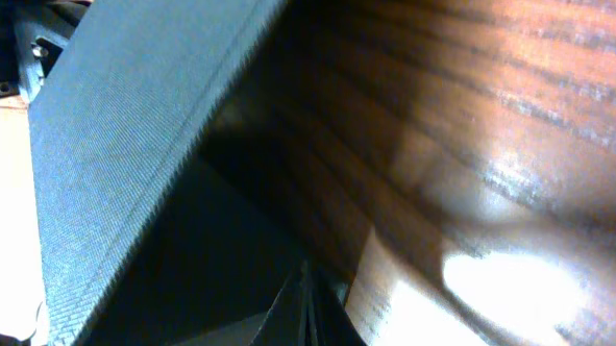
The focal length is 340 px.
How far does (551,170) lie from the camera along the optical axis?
7.1 centimetres

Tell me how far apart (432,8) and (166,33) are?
0.07 m

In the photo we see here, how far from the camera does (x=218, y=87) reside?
69 mm

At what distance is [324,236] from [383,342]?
40 millimetres

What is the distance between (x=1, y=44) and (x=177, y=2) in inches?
7.23

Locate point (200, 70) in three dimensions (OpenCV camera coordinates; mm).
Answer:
(-24, -23, 76)

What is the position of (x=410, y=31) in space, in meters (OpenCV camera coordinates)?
(0.029, -0.039, 0.094)

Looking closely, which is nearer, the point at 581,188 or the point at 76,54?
the point at 581,188

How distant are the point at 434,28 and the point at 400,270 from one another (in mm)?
69

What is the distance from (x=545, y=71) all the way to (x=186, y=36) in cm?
8.5

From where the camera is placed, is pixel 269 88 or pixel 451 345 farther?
pixel 269 88

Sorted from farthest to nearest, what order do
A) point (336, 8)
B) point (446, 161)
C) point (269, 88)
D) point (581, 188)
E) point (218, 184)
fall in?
point (218, 184) → point (269, 88) → point (336, 8) → point (446, 161) → point (581, 188)

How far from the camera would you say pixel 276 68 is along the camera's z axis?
0.471ft

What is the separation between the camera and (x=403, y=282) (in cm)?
10.0

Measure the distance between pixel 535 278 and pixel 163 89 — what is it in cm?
9.8

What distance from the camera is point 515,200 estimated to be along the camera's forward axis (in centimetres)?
7.6

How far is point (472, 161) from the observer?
0.08 m

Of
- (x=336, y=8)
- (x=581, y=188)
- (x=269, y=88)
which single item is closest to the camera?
(x=581, y=188)

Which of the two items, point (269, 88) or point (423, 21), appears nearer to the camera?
point (423, 21)

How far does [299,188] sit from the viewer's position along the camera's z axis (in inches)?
5.34

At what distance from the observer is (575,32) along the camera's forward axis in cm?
6.6

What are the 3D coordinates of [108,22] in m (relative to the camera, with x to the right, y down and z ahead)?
(-0.089, -0.068, 0.150)

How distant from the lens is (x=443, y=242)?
9.0cm
